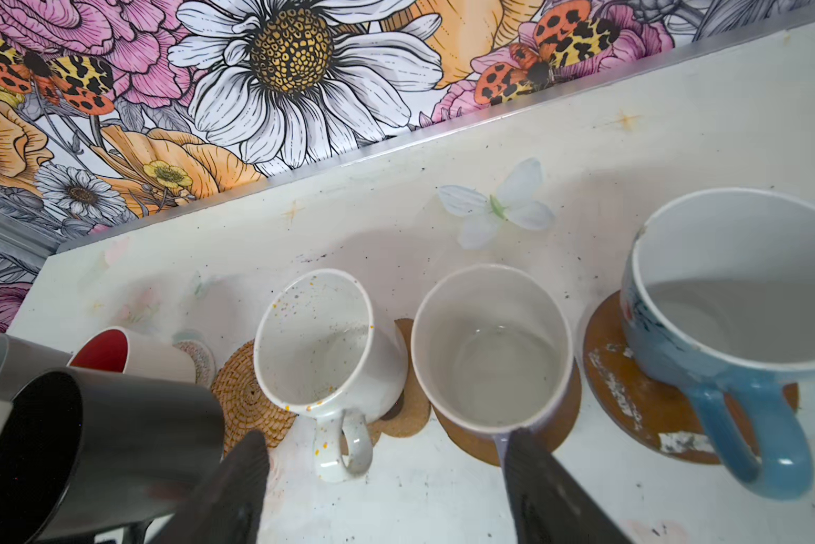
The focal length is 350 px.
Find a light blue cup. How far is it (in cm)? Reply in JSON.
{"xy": [755, 290], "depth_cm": 19.2}
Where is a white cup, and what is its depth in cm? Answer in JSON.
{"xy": [310, 341], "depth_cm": 30.1}
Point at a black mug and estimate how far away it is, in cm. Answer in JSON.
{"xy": [107, 448], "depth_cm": 17.3}
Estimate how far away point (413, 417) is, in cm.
27.9
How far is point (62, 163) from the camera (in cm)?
52.3
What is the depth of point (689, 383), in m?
0.190
